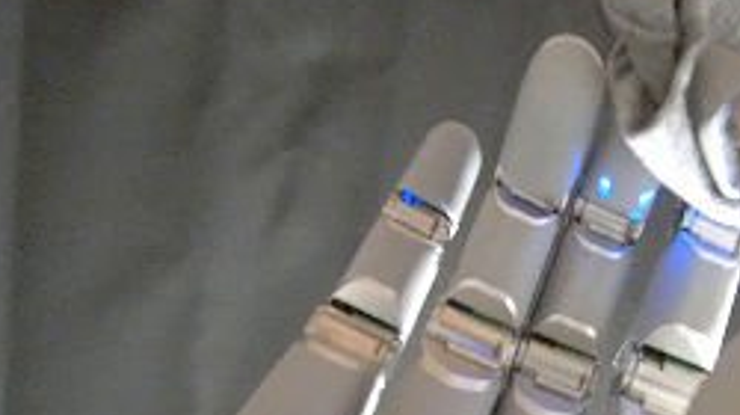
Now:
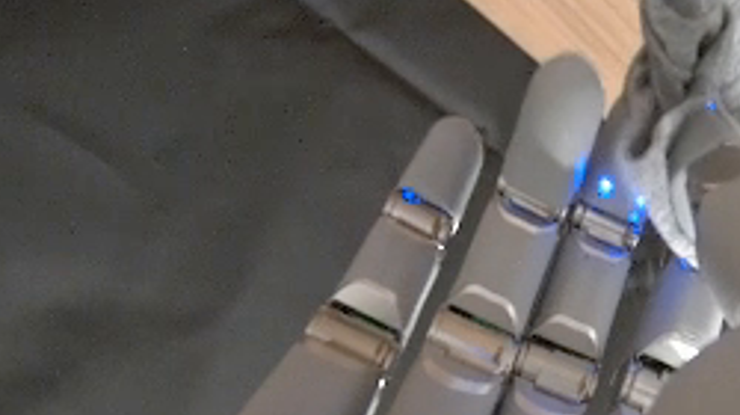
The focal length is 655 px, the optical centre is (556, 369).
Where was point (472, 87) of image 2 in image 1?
out of view
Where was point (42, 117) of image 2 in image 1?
out of view
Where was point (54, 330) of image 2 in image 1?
[316, 78]
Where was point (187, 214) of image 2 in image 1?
out of view
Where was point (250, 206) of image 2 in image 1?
out of view
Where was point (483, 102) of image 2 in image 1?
out of view
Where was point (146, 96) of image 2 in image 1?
out of view
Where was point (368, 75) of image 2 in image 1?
out of view
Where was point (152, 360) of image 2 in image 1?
[367, 90]
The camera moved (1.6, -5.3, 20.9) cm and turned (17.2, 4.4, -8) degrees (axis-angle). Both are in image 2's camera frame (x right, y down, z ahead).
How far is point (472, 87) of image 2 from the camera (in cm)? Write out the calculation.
In image 1: out of view, so can't triangulate
Estimated depth ≈ 32.5 cm
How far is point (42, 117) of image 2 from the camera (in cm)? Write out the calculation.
In image 1: out of view, so can't triangulate
Estimated depth ≈ 24.5 cm
